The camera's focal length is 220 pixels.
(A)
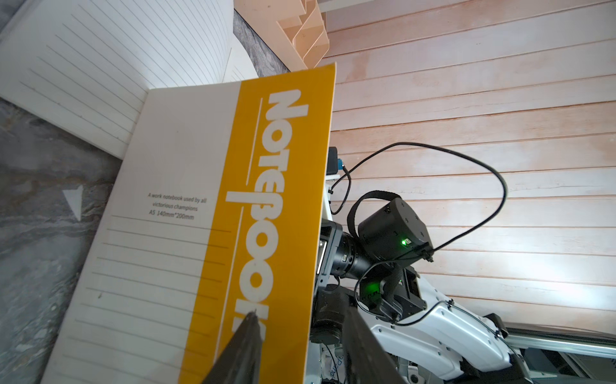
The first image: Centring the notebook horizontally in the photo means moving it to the right.
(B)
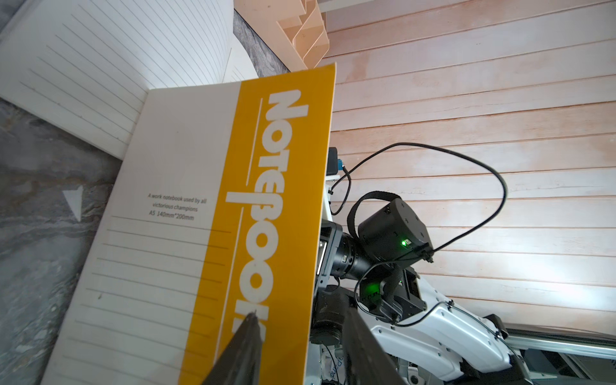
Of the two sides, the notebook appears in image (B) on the left.
